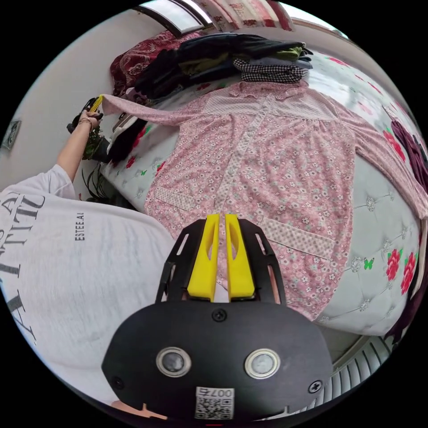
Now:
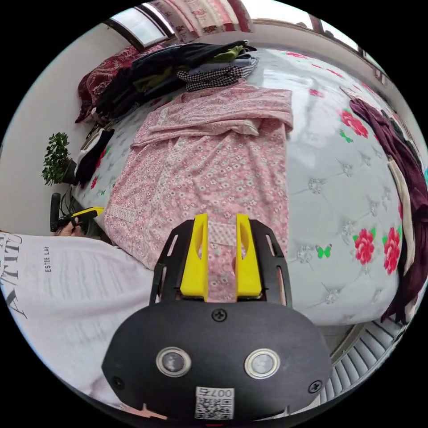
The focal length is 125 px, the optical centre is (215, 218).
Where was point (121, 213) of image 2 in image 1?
[170, 198]
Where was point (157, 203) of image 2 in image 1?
[226, 194]
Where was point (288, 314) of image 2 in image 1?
on the gripper
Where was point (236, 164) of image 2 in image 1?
[312, 171]
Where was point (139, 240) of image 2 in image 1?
hidden
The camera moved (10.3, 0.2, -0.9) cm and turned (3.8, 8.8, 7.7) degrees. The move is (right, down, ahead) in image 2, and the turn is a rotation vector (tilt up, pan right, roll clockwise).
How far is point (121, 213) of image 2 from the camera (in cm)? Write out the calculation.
Same point in image 1: (170, 198)
Lens distortion: too large to triangulate
Depth ≈ 30.0 cm
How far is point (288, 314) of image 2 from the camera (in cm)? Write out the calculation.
Same point in image 1: it moves with the camera, so can't triangulate
Depth ≈ 4.1 cm
